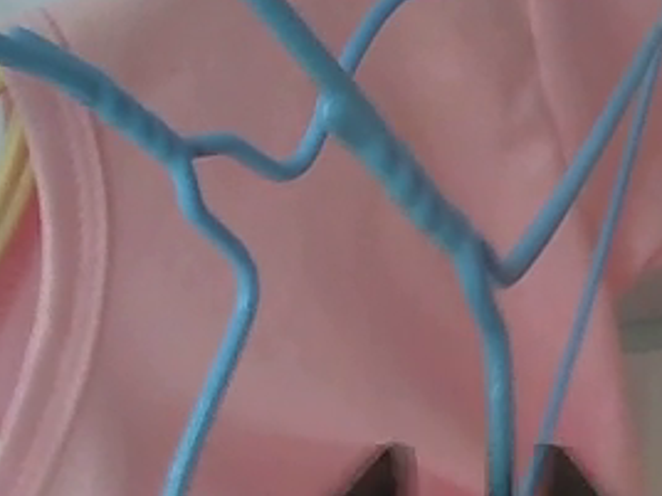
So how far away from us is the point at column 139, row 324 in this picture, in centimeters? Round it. That's 24 centimeters.
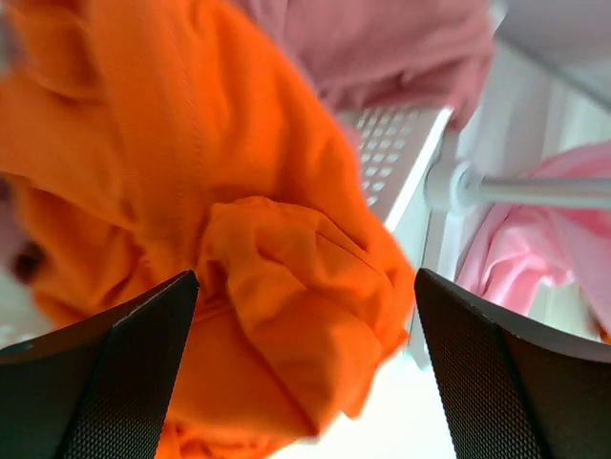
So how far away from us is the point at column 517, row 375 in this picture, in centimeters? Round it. That's 8 centimeters.
